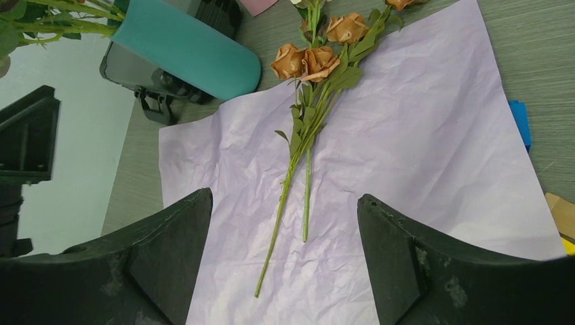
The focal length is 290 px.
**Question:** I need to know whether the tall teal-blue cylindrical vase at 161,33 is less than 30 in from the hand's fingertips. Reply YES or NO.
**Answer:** YES.

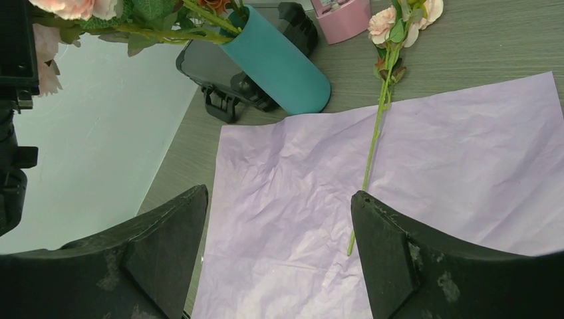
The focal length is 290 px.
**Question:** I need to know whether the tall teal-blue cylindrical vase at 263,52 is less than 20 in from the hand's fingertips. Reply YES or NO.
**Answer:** YES.

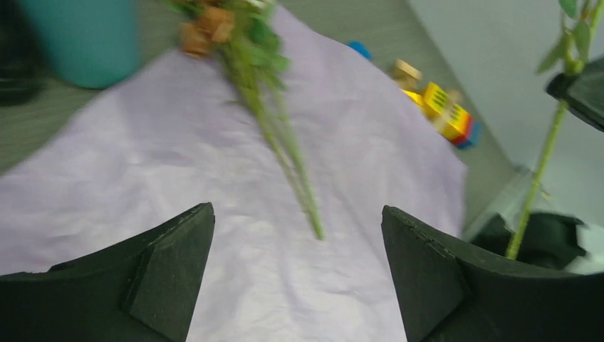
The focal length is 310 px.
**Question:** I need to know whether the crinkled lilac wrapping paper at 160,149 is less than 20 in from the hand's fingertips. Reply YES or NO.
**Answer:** YES.

